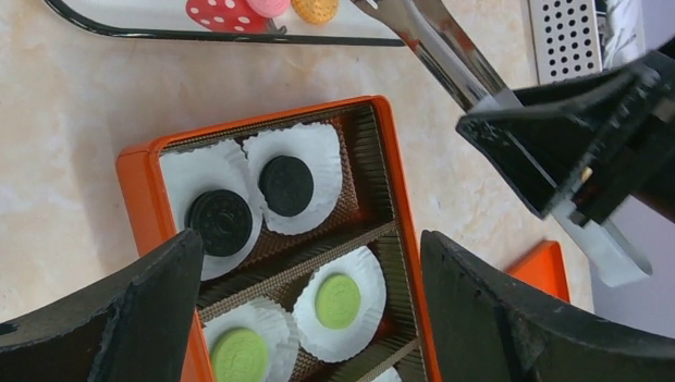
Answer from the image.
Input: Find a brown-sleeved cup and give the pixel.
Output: There isn't a brown-sleeved cup in this view.
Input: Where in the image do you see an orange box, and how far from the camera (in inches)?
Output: (139, 189), 10.4 in
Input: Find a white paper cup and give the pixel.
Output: (324, 152)
